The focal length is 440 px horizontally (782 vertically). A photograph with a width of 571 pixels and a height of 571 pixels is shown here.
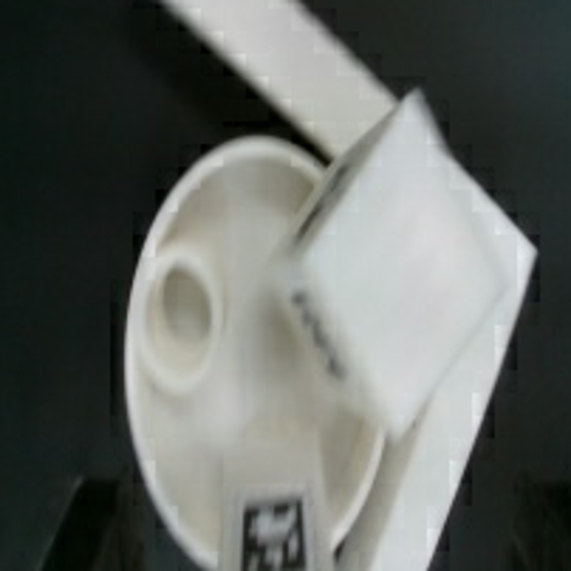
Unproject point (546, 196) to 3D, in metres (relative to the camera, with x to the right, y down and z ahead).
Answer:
(0.117, -0.022, 0.197)

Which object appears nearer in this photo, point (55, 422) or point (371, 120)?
point (371, 120)

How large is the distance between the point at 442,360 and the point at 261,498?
0.251ft

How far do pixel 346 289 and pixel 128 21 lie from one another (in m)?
0.129

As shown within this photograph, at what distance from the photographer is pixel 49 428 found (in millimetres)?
197

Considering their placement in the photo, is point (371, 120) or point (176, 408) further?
point (176, 408)

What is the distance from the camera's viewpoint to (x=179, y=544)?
20.3 centimetres

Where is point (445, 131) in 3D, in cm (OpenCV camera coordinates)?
(7.0, -3.8, 19.3)

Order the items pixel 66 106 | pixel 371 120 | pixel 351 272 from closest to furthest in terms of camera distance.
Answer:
pixel 351 272 → pixel 371 120 → pixel 66 106

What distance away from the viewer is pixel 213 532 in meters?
0.179

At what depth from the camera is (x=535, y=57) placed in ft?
0.628

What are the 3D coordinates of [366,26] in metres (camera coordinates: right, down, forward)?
(0.034, -0.062, 0.188)

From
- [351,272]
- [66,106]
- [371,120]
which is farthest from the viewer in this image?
[66,106]

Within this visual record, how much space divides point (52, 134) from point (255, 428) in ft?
0.357

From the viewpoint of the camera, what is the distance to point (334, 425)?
193 millimetres

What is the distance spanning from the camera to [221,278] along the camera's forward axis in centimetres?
18.8

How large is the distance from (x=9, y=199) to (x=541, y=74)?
0.228 metres

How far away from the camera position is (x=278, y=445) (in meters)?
0.170

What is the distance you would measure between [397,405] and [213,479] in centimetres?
10.7

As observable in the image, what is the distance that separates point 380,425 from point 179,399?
10.7 cm

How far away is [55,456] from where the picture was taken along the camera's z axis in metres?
0.198

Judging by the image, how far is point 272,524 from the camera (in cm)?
14.7
